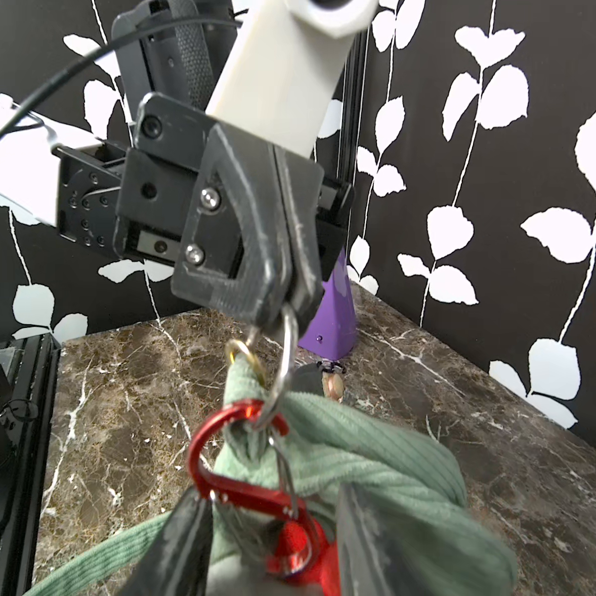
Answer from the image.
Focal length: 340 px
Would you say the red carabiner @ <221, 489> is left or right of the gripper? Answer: Left
